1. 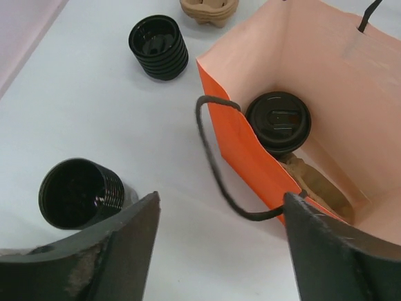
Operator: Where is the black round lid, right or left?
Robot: right
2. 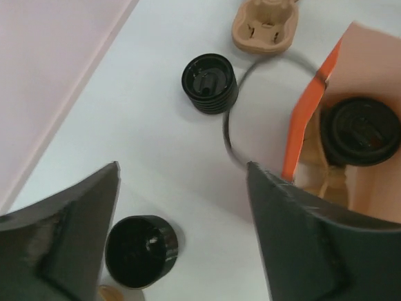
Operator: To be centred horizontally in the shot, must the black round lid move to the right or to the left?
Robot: left
